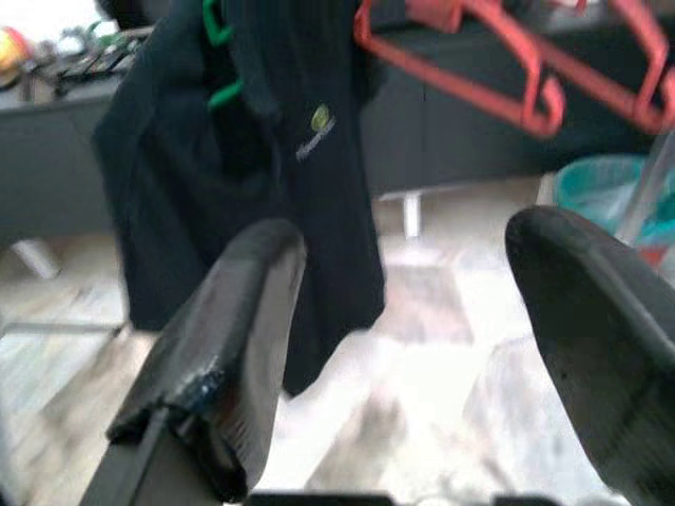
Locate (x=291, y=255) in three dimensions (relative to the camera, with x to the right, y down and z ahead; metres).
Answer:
(-0.010, 0.001, 0.086)

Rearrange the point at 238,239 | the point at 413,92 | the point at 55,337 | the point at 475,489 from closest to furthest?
the point at 238,239
the point at 475,489
the point at 413,92
the point at 55,337

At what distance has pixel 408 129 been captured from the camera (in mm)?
842

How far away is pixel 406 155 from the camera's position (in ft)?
2.91

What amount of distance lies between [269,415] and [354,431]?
732 millimetres

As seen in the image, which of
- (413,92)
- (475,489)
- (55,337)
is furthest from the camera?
(55,337)

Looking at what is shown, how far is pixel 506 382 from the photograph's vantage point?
30.07 inches

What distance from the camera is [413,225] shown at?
1070 mm

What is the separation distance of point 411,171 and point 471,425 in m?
0.51

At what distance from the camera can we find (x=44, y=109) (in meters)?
0.78

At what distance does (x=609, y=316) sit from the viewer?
65 mm

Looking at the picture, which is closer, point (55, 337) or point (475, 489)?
point (475, 489)

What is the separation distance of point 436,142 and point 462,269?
0.29m

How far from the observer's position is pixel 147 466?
2.38 inches

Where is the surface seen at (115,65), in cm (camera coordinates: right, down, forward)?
(-42.9, -35.1, 80.5)

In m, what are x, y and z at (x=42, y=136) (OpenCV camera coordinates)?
(-0.575, -0.218, 0.815)

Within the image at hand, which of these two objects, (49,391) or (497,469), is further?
(49,391)

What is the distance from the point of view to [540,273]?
85 millimetres

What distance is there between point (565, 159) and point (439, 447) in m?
0.65

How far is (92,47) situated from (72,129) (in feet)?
0.60

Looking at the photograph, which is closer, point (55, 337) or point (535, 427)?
point (535, 427)

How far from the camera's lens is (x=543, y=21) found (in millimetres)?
719

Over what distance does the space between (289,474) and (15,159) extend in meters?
0.80
